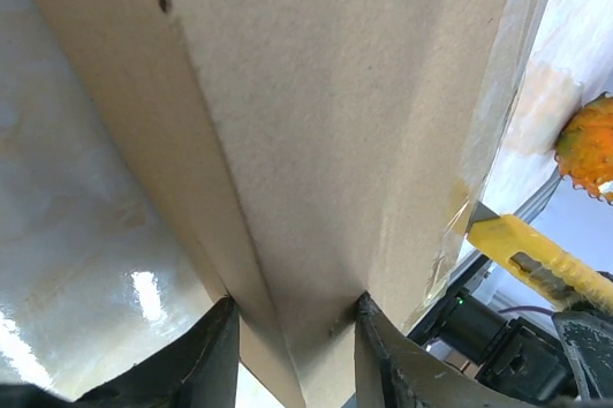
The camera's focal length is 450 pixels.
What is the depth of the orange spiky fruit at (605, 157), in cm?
45.9
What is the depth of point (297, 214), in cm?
7.9
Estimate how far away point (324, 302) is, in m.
0.114
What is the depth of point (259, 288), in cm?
9.2
